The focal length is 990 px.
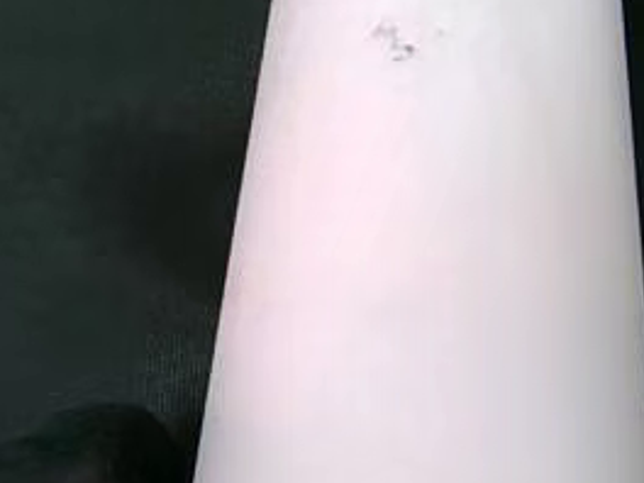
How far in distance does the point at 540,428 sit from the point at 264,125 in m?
0.041

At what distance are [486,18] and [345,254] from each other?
0.091ft

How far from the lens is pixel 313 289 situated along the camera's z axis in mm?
80

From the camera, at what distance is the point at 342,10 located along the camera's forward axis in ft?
0.315

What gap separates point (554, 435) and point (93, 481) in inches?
1.36

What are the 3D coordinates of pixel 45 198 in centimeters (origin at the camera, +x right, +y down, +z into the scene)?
(-3.4, -0.5, 12.3)

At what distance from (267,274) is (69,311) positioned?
40 mm

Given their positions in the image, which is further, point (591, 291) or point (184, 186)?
point (184, 186)

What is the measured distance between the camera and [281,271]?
83 millimetres

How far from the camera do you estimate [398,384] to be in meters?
0.072

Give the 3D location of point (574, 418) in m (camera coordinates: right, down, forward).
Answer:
(0.019, 0.013, 0.072)

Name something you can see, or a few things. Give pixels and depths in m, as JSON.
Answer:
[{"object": "white tapered table leg", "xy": [440, 279], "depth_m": 0.077}]

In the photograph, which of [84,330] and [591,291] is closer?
[591,291]

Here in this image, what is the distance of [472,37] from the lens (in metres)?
0.091

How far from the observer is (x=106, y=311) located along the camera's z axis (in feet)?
0.372

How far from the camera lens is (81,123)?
0.420ft

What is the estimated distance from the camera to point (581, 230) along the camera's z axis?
3.26 inches

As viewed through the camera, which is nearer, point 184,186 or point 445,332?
point 445,332
